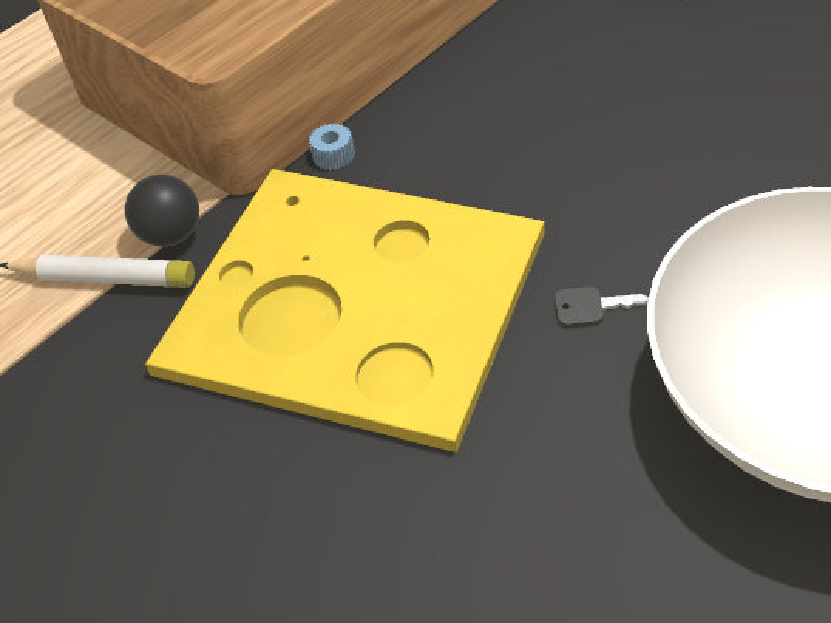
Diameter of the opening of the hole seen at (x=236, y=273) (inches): 0.7
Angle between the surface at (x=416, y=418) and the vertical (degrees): 90
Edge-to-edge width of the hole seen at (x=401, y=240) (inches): 1.2
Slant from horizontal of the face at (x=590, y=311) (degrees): 0
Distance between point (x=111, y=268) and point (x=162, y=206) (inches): 1.7
